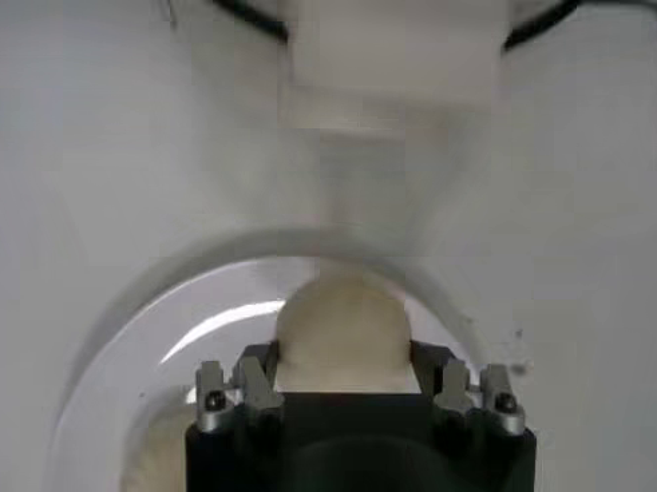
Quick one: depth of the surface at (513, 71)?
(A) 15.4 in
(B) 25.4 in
(A)
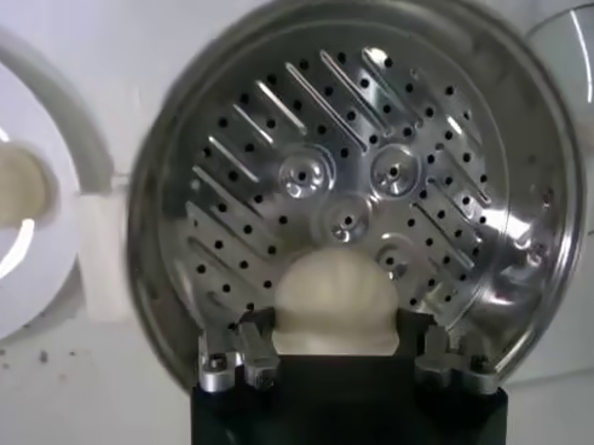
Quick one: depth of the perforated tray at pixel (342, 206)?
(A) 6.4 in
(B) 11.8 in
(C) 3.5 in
(B)
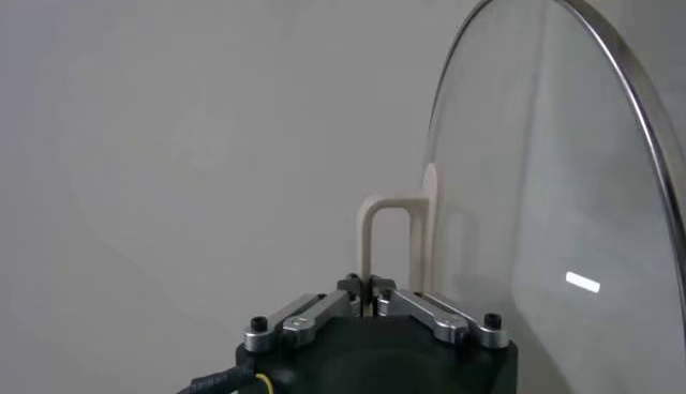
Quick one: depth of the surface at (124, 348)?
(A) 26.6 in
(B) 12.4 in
(A)
